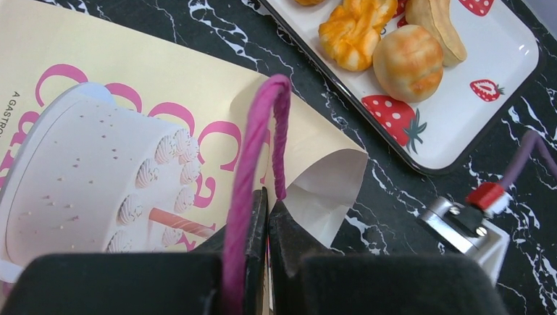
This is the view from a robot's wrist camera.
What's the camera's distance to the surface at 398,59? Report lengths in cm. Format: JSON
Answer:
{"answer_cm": 32}
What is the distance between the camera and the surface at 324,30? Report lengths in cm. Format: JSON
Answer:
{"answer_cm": 34}
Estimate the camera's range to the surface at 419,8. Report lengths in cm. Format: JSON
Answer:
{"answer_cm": 35}
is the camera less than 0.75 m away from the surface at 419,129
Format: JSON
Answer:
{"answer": true}
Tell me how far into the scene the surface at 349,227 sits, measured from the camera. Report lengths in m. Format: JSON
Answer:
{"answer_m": 0.33}
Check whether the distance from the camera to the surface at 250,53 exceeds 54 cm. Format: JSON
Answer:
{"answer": false}
